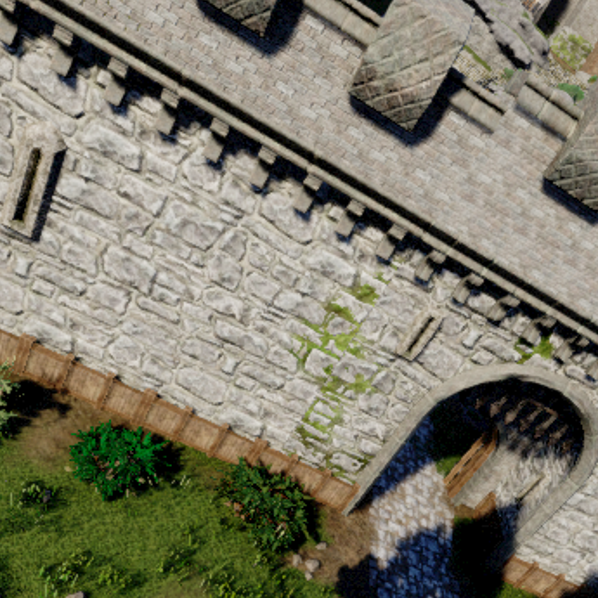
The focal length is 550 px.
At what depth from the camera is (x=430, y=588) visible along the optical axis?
14.3 metres

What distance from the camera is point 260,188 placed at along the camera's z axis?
468 inches

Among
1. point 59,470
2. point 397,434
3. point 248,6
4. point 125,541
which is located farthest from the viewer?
point 397,434

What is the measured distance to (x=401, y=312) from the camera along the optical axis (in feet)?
41.7

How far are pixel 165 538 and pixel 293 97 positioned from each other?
31.6 ft

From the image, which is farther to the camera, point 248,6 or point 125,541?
point 125,541

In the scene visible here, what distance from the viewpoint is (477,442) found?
17.6m

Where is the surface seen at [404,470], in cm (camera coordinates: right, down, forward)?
(364, 591, 1821)

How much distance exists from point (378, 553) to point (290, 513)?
3.10 meters

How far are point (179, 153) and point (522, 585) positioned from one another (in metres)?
15.4

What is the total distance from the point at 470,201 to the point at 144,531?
991cm

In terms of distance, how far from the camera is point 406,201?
11204 mm

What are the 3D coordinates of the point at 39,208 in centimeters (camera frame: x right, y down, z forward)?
(-531, -180, 1294)

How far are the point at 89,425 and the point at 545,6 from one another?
5261 cm

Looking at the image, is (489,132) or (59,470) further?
(59,470)

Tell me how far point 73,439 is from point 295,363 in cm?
542

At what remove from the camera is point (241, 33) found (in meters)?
10.5

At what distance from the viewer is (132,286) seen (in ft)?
44.4

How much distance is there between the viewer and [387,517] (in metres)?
16.0

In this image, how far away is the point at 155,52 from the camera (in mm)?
10848

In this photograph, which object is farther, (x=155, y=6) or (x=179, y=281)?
(x=179, y=281)

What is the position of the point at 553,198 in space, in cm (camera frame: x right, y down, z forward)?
(512, -201, 1065)

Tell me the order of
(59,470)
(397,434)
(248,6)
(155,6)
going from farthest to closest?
(397,434), (59,470), (155,6), (248,6)
